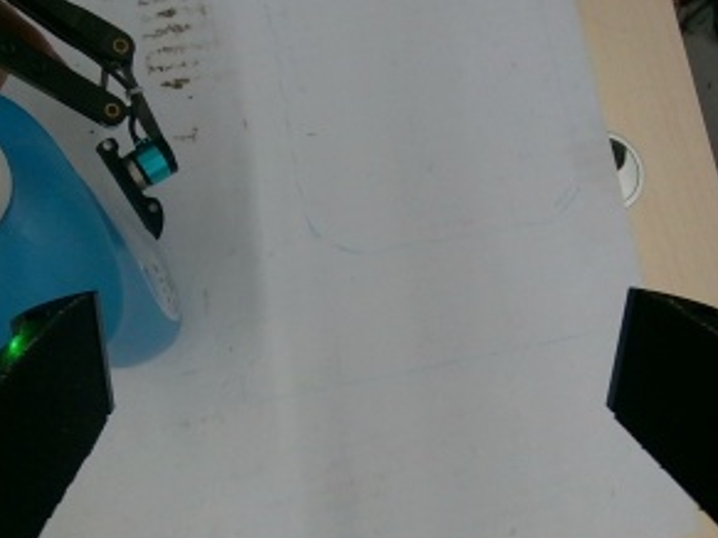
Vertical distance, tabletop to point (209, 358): 0.0 cm
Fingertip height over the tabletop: 19.6 cm
